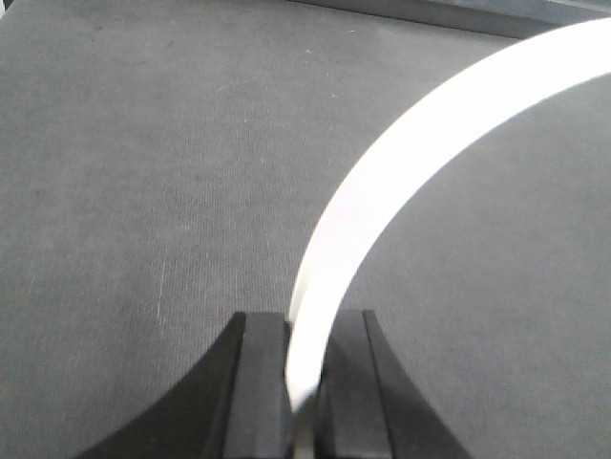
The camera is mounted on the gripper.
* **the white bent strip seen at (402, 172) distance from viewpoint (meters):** 0.086
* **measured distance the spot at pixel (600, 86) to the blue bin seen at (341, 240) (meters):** No blue bin in this image
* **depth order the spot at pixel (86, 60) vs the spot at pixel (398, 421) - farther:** spot at pixel (86, 60)
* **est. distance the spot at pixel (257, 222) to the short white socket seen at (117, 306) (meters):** Not found
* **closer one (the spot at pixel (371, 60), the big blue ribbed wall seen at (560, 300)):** No big blue ribbed wall in this image
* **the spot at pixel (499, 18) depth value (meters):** 0.852
